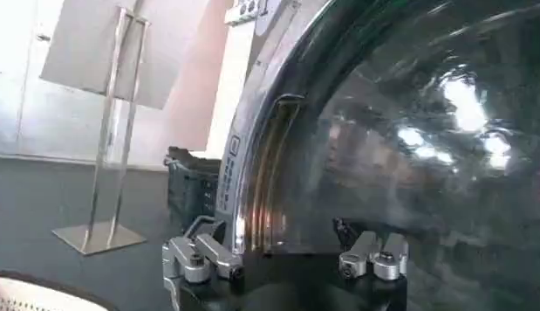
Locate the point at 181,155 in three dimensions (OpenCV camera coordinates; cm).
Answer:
(-50.5, 0.3, 163.7)

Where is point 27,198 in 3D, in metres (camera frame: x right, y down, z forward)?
(-1.367, 0.243, 1.608)

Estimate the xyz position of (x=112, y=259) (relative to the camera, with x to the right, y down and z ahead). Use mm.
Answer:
(-648, 423, 1170)

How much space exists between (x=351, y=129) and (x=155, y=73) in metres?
1.37

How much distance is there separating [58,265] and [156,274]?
0.34 metres

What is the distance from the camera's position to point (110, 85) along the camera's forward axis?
1254mm

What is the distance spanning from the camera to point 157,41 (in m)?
1.40

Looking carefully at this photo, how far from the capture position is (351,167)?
313mm

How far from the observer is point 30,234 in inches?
47.48

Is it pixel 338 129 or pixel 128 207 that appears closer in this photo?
pixel 338 129

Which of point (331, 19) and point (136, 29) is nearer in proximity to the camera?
point (331, 19)

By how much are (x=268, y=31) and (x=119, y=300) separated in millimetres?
965

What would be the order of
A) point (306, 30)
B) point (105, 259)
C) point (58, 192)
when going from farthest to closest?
point (58, 192), point (105, 259), point (306, 30)

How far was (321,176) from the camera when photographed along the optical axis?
316 millimetres

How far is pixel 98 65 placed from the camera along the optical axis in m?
1.23

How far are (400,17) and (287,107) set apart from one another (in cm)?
12.4

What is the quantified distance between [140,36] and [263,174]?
1305mm

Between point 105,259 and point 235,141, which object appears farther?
point 105,259

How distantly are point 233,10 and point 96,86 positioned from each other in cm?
108.6

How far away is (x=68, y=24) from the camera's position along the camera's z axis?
111.3 centimetres

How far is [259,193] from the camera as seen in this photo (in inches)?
11.77

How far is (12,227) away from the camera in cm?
122.8

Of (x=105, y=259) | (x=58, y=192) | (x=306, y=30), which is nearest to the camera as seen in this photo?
(x=306, y=30)
